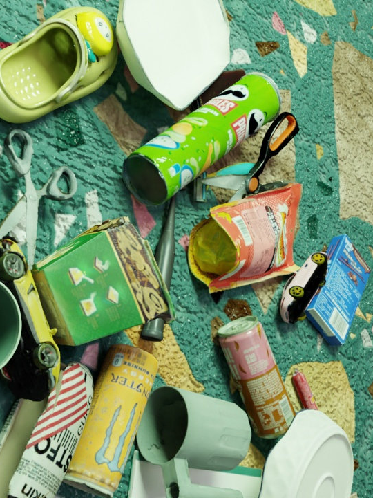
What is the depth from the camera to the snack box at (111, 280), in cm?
63.6
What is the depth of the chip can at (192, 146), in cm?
78.5
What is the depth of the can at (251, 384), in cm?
80.2
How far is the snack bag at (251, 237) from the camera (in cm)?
84.1
